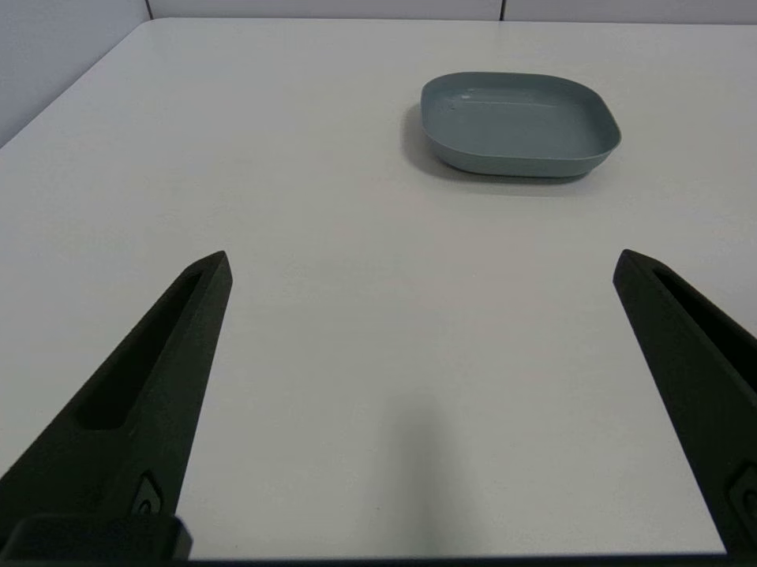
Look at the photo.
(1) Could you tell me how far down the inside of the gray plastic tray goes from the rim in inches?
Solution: 0.7
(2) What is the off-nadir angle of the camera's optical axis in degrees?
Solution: 47
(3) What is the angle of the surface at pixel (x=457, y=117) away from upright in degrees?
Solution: 85
